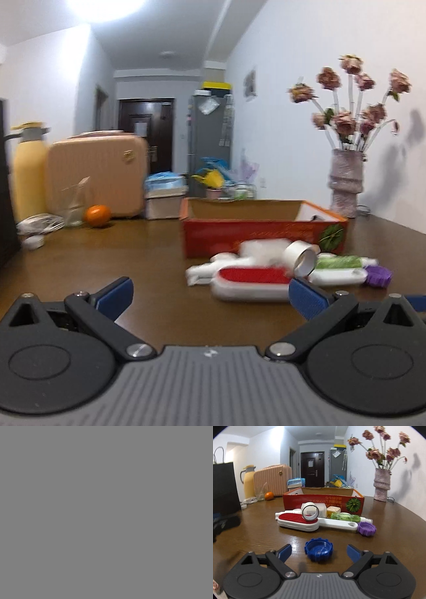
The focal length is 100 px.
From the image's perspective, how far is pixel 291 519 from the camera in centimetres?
26.6

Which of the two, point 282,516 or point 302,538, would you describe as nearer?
point 302,538

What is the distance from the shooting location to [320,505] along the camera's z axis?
1.108 feet

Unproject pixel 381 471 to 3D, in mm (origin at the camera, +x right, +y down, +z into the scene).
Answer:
(424, -354, 524)

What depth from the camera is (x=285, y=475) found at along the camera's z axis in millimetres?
609

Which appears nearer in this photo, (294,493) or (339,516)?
(339,516)

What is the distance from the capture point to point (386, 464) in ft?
1.59

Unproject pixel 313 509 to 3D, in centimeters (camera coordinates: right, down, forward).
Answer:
(-2.0, -3.9, 31.6)

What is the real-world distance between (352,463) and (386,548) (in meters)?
2.51

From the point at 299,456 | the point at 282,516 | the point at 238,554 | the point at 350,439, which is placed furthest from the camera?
the point at 299,456

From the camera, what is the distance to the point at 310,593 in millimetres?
40

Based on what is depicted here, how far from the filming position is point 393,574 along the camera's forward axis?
0.04 metres

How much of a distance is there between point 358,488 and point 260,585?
2066 mm

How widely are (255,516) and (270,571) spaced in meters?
0.41

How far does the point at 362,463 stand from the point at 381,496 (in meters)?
1.22

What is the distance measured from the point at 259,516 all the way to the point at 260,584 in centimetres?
40.7

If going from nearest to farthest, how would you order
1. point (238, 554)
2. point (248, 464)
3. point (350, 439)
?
point (238, 554) < point (350, 439) < point (248, 464)

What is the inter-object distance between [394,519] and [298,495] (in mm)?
422

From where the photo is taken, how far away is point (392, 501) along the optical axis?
0.64 m

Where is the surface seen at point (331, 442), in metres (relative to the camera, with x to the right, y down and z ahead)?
(0.521, -3.707, 3.488)

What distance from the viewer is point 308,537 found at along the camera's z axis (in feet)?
0.80

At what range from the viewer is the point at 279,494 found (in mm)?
664

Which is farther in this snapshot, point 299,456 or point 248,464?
point 299,456
